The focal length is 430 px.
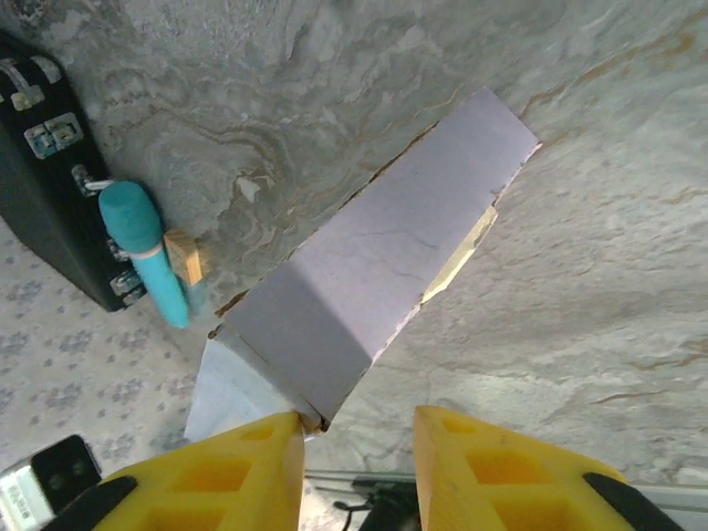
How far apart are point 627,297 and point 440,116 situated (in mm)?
108

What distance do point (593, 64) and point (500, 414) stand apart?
0.734 ft

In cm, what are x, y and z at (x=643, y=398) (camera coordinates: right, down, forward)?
(13.9, 6.4, 20.7)

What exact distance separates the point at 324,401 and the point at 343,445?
475 mm

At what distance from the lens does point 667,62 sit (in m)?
0.124

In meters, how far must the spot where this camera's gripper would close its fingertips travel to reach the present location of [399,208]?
0.057

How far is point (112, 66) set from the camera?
0.981ft

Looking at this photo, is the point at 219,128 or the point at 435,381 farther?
the point at 435,381

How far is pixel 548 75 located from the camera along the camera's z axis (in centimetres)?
14.5

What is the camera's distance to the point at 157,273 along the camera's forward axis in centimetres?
44.4

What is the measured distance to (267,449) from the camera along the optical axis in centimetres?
7.3

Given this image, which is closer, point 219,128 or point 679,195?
point 679,195

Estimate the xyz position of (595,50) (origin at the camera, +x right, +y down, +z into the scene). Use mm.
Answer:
(74, -67, 132)

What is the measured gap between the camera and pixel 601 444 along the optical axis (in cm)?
24.6

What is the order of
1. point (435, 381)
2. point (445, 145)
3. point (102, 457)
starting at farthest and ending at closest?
point (102, 457), point (435, 381), point (445, 145)

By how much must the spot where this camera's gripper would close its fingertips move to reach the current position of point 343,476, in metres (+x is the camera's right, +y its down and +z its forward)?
(-0.018, 0.266, 0.522)

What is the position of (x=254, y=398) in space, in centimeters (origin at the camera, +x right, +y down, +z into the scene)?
(-2.4, 3.1, 10.2)

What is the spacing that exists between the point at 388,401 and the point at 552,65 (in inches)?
11.71

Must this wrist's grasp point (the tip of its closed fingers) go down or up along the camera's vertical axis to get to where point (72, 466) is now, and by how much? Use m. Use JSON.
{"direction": "down", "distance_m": 0.090}

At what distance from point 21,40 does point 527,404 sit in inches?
18.72

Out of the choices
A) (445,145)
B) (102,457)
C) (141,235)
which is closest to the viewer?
(445,145)

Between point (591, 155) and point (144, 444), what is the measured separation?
29.96 inches

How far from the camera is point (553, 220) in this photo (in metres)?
0.177

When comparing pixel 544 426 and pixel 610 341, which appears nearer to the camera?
pixel 610 341

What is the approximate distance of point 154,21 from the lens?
0.244 meters

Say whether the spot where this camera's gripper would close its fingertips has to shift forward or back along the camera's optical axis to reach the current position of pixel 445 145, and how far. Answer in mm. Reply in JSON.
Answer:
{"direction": "forward", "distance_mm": 41}

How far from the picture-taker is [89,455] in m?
0.281
